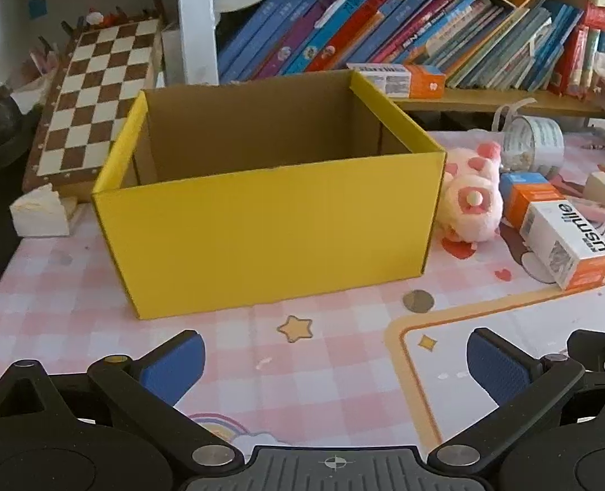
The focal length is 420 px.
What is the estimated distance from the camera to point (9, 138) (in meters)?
0.416

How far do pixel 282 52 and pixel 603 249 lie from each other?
506 millimetres

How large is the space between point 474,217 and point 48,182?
449 millimetres

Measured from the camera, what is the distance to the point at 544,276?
34.3cm

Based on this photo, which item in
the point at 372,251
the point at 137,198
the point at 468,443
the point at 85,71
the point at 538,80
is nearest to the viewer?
the point at 468,443

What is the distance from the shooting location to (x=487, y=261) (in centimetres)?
36.3

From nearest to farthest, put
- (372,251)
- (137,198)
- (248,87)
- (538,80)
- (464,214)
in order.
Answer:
1. (137,198)
2. (372,251)
3. (464,214)
4. (248,87)
5. (538,80)

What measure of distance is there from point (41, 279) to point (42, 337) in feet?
0.255

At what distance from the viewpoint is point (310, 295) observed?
0.333 meters

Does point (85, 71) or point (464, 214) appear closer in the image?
point (464, 214)

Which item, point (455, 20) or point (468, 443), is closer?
point (468, 443)

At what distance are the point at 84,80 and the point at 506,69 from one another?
0.677 metres

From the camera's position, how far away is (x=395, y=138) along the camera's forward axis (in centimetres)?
34.5

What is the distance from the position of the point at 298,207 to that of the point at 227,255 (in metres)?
0.061

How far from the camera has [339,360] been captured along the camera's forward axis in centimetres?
28.8

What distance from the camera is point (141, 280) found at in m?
0.290

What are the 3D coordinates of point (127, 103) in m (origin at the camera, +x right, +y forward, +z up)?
(-0.215, 0.453, 0.169)

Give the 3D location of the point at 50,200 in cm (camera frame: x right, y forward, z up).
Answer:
(-27.0, 38.5, 4.5)

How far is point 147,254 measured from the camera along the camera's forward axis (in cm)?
27.7

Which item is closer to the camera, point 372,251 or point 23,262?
point 372,251

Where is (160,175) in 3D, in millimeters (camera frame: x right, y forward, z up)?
(-167, 465, 81)

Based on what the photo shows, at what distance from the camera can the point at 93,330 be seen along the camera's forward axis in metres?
0.306

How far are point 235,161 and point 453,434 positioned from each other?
0.364 metres
